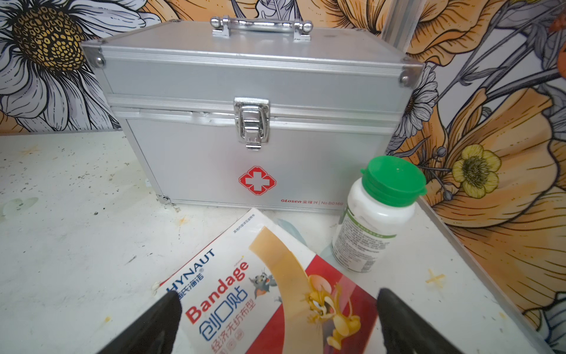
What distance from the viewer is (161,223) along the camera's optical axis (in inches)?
9.20

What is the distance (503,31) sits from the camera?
228 mm

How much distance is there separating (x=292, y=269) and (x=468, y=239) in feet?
0.959

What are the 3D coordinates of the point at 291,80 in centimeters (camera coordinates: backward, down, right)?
(-15.1, -7.4, 1.0)

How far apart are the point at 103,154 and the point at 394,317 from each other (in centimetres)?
42.2

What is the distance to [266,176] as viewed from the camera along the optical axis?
21.6cm

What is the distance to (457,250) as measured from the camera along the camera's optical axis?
0.227 meters

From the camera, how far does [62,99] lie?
36.8cm

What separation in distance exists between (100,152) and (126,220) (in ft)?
0.558

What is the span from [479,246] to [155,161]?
42.4 cm

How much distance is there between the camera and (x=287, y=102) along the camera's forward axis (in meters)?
0.162

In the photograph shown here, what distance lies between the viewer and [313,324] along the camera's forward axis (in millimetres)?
134

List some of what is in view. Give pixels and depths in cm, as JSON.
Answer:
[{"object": "bandage box", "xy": [245, 291], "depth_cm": 14.5}, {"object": "silver metal first-aid case", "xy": [245, 91], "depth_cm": 15.8}, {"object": "green cap", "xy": [394, 180], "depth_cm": 14.0}]

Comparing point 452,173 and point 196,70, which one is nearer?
point 196,70

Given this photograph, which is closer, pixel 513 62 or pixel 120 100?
pixel 120 100

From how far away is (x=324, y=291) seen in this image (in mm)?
149

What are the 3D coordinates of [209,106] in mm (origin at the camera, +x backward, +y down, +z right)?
(-167, -62, -58)

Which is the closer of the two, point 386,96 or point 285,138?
point 386,96
